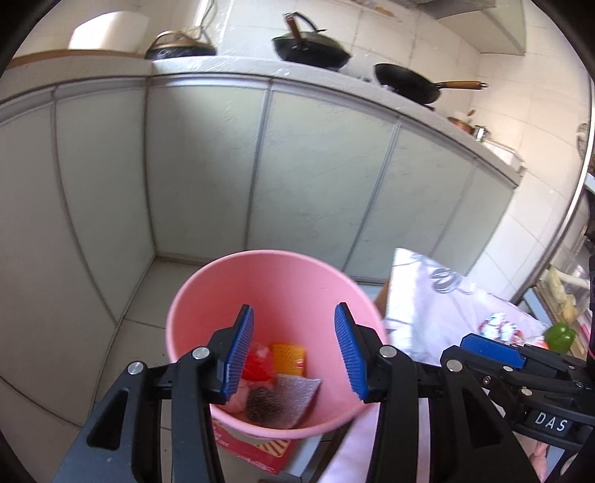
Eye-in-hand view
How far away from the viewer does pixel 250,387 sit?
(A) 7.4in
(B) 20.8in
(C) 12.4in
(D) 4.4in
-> (C) 12.4in
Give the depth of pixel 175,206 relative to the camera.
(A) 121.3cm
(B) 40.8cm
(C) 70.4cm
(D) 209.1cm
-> (C) 70.4cm
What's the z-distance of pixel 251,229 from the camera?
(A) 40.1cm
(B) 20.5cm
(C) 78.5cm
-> (C) 78.5cm
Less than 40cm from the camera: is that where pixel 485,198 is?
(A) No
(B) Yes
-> (A) No
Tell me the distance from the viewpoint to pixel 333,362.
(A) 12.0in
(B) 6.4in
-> (A) 12.0in
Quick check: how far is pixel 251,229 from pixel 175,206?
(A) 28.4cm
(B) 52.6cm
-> (A) 28.4cm
